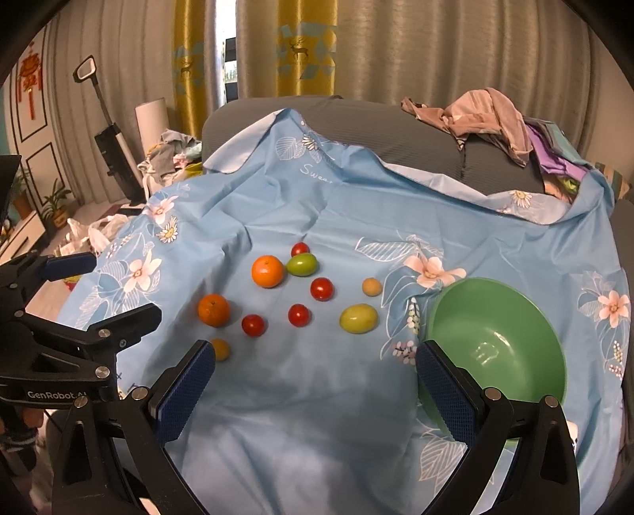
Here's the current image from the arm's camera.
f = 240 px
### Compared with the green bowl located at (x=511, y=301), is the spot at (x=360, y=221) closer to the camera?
no

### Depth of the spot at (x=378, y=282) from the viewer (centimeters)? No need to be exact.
Approximately 33 cm.

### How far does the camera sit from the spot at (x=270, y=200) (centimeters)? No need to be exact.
That's 50 cm.

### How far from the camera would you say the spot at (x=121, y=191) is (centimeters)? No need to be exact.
That's 126 cm.

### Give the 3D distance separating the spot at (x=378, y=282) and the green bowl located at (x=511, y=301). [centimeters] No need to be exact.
Approximately 19 cm.

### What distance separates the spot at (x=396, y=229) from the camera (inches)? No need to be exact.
I'd say 17 in.

